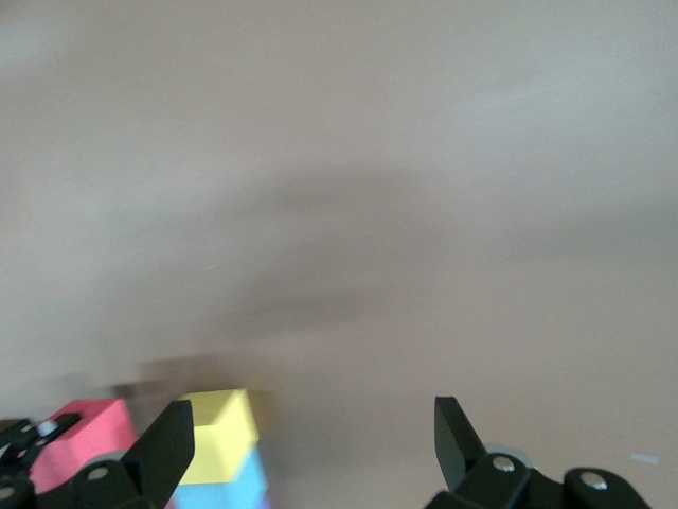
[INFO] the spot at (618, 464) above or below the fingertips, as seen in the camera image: below
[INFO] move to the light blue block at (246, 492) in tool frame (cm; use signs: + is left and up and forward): [+8.3, -20.4, +22.2]
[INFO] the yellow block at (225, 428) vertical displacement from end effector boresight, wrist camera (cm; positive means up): -12.5
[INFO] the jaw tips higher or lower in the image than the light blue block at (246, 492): higher
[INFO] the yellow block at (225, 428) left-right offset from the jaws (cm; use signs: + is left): +9.5
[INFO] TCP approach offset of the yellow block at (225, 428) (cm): 20.3
